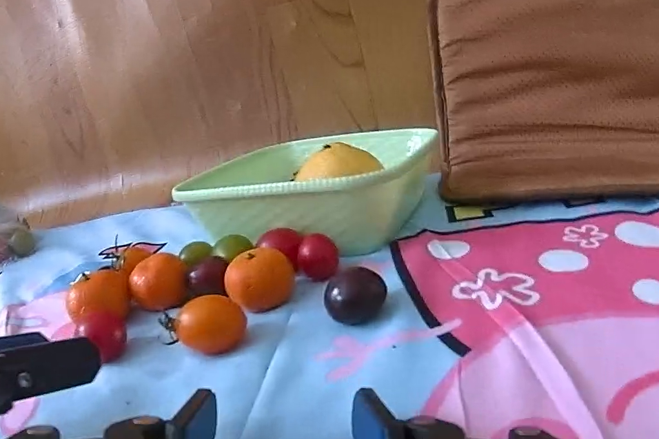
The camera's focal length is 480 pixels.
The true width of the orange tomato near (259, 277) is 1.5 in.
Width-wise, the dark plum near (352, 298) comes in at 1.1 in.
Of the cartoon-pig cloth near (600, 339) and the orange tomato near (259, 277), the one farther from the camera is the orange tomato.
